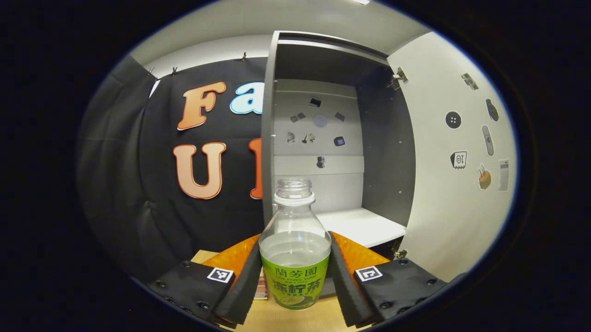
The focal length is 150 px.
Prompt: When you look at this photo, can you tell me which of the two, the open grey cabinet at (323, 138) or the point at (260, 179), is positioned farther away from the camera that took it?
Response: The point at (260, 179)

Prompt: Determine the distance from the point at (329, 71) to the point at (409, 195).
Response: 53.0 cm

Prompt: What is the distance between the camera and the point at (281, 278)?
Response: 9.2 cm

Prompt: Which of these two is further from the camera: the point at (245, 185), the point at (297, 157)?
Response: The point at (245, 185)

Prompt: dist the point at (260, 179) to the open grey cabinet at (323, 138)?
Response: 34.1 cm

Prompt: Distance of the point at (329, 71) from camera < 20 cm? Write 1 for yes and 0 for no.
Response: 0

Prompt: camera to the point at (206, 206) distance pls
Response: 62.2 cm

